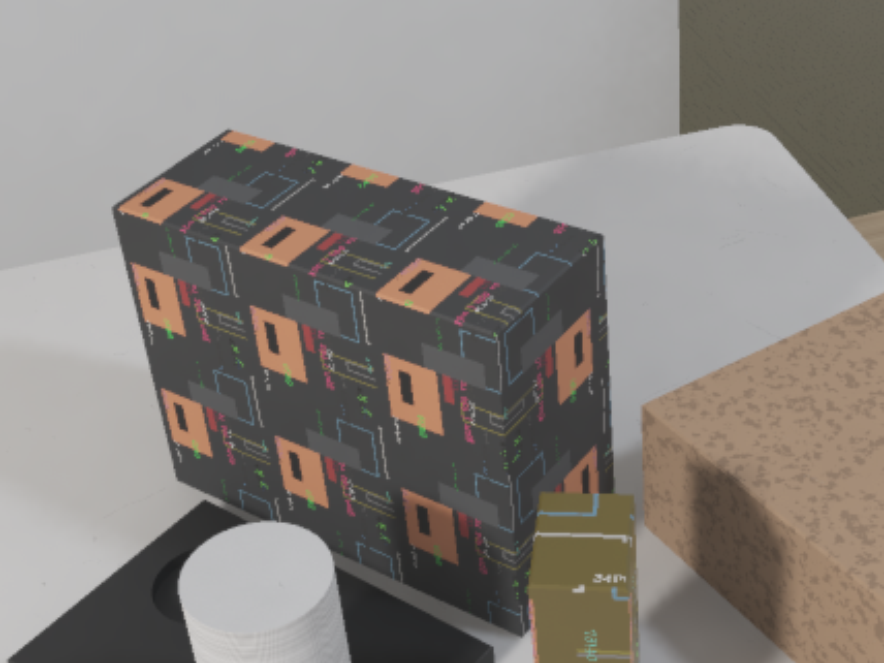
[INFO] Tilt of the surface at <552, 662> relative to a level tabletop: 90°
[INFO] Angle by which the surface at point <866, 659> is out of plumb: 0°
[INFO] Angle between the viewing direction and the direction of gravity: 55°
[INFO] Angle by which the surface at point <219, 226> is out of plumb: 90°
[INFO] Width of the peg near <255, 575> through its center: 4.2 cm
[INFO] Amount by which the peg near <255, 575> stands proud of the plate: 6.3 cm
